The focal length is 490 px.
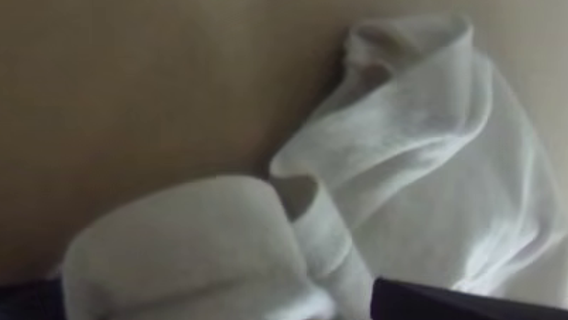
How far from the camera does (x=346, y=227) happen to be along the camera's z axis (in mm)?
129

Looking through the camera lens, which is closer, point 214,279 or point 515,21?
point 214,279

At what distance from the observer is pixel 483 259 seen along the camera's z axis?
0.155 m

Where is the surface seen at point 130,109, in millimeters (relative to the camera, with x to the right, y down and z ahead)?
(-34, -11, 106)

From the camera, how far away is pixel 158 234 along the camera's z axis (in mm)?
89

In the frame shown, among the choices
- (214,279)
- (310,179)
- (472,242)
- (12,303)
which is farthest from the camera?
(472,242)

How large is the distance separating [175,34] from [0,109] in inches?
1.68

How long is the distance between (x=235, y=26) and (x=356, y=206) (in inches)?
2.17

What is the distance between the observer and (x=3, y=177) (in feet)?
0.299

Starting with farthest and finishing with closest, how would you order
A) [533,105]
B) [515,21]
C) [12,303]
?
[533,105], [515,21], [12,303]

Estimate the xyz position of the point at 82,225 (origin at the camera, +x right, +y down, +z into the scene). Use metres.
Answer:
(-0.046, 0.015, 0.105)

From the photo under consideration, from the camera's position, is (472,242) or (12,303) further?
(472,242)

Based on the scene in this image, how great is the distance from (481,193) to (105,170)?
11.3cm

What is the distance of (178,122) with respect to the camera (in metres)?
0.114

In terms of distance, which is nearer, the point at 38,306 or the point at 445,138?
the point at 38,306

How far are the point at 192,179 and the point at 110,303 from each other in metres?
0.041

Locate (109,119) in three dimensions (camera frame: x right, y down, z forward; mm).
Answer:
(-38, -9, 103)

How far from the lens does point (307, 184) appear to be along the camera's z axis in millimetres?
117

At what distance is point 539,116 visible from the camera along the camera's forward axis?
0.238m

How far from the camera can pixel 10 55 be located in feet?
0.282

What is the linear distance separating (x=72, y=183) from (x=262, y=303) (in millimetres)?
50

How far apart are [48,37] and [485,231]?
13.8 centimetres

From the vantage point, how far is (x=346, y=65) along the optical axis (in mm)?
134
